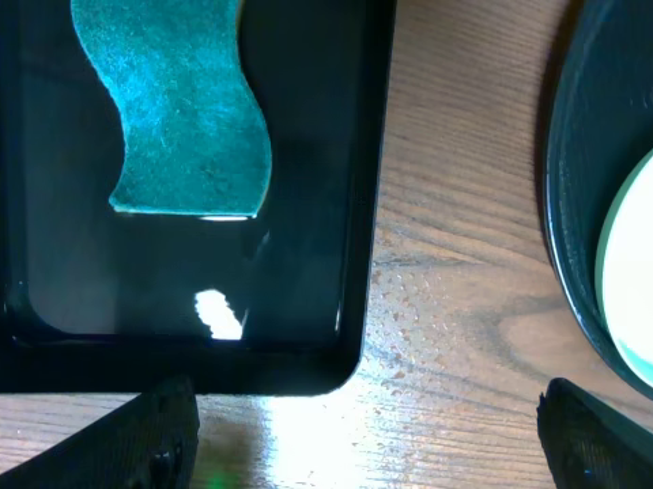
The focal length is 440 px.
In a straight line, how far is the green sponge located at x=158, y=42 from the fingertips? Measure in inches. roughly 7.0 in
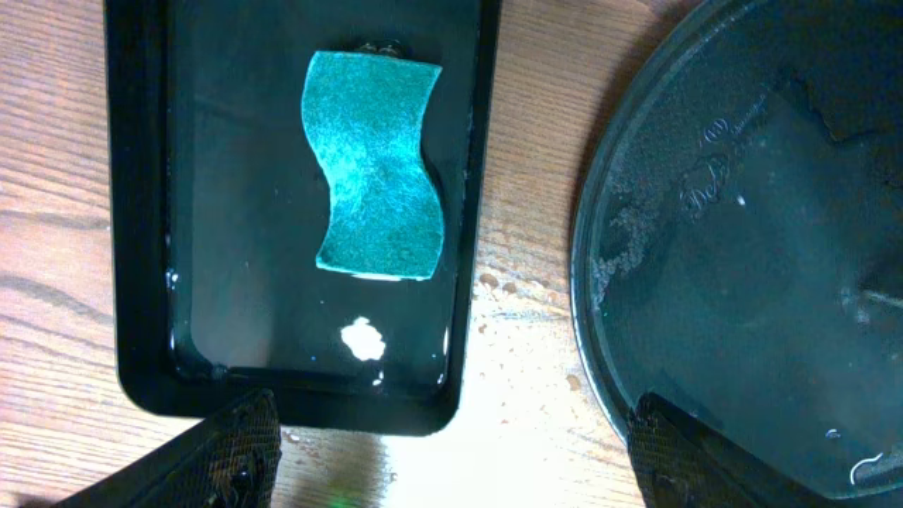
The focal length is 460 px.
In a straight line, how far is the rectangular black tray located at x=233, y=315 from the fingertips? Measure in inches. roughly 9.0 in
